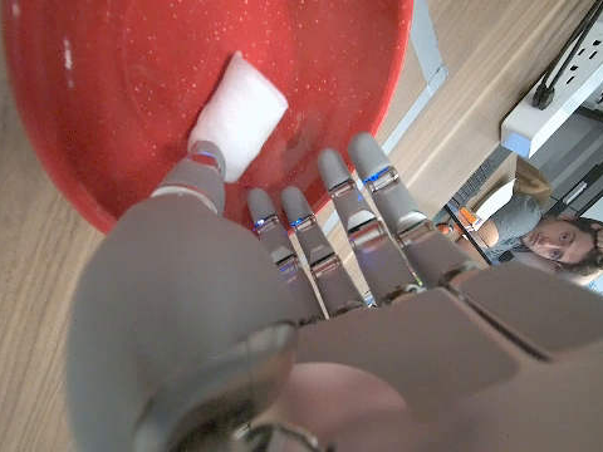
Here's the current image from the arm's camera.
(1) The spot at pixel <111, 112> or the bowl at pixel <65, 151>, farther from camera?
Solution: the spot at pixel <111, 112>
